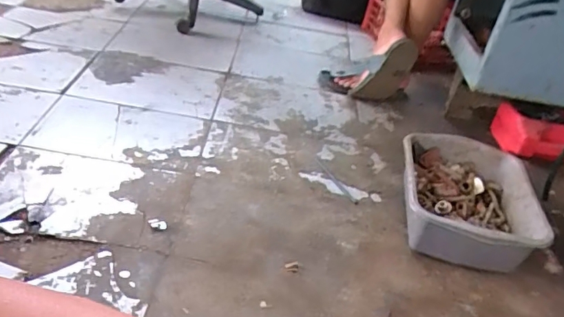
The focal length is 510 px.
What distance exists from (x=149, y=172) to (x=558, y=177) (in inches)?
37.42

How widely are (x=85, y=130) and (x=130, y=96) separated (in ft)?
0.545

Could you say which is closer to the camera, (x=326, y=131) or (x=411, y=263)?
(x=411, y=263)

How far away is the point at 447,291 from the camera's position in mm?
916

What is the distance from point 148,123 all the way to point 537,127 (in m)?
0.901

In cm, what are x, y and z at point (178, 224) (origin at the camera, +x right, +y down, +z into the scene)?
(-19.9, 12.7, 95.5)

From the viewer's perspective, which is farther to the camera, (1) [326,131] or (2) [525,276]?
(1) [326,131]

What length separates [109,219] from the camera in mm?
916

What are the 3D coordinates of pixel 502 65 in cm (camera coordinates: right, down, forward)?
(46.1, -19.4, 111.4)

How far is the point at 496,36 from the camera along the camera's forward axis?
1064 mm

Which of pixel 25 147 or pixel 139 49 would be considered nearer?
pixel 25 147

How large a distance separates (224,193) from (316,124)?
356 millimetres

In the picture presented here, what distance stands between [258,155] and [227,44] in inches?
18.56

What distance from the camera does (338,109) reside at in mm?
1354

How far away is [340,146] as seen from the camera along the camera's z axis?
4.042ft

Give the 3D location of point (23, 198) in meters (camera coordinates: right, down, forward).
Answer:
(-0.483, 0.074, 0.911)

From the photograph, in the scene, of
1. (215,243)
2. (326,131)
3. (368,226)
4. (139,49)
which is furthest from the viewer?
(139,49)

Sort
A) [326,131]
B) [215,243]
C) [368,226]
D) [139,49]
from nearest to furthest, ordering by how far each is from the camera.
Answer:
[215,243] < [368,226] < [326,131] < [139,49]

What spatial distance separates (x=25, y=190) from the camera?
0.928 meters

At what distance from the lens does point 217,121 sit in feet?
4.044

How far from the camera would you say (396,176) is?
1.162 m

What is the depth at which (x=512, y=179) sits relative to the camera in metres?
1.043

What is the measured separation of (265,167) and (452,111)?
0.542 meters
